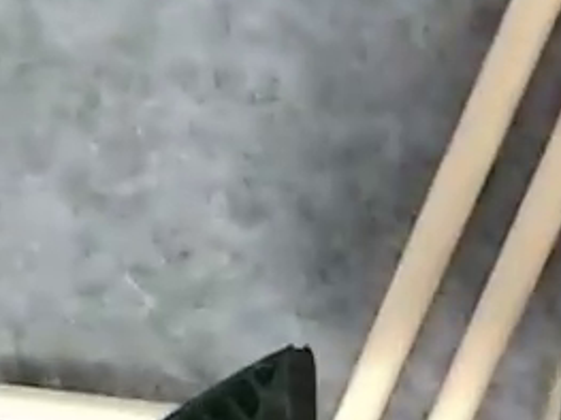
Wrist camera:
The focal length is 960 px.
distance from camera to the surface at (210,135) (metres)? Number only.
0.134
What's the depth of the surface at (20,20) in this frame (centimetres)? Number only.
14.0
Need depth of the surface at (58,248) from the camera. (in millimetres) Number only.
145
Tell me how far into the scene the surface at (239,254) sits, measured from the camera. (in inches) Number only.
5.4
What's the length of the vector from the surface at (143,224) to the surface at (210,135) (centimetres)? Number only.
1.7
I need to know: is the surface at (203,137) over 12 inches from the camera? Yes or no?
No.
